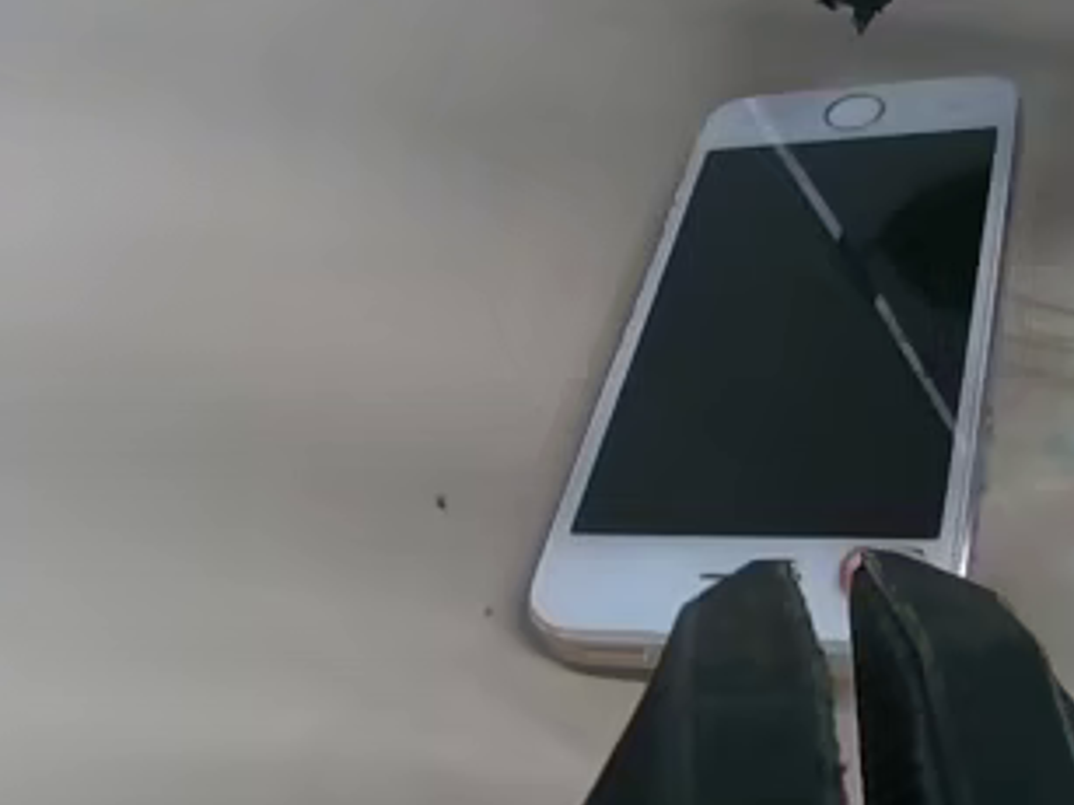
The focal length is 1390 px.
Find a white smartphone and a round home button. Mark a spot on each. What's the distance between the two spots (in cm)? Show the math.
White smartphone: at (788, 407), depth ≈ 19.8 cm
Round home button: at (851, 110), depth ≈ 23.6 cm
Offset across the image ≈ 5.6 cm
Depth offset = 23.6 - 19.8 = 3.8 cm
Distance = √(offset across the image² + depth offset²) = √(5.6² + 3.8²) = 6.8 cm
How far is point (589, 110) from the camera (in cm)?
24.6
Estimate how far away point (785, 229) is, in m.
0.22
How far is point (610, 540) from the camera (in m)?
0.19
